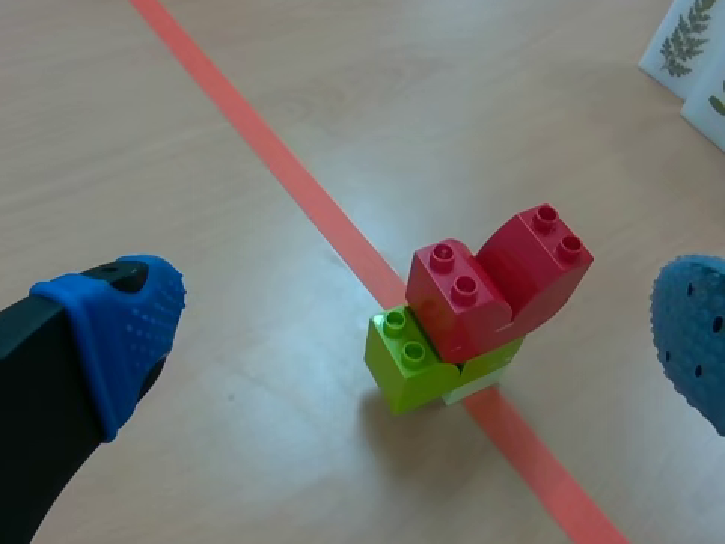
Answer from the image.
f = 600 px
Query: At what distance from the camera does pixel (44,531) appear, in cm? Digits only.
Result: 24.1
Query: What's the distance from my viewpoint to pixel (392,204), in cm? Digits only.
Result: 35.0
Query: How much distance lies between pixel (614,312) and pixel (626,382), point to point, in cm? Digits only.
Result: 4.0
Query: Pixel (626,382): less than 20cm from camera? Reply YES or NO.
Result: NO
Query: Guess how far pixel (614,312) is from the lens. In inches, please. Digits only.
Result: 12.5
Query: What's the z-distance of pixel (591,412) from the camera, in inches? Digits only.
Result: 11.2
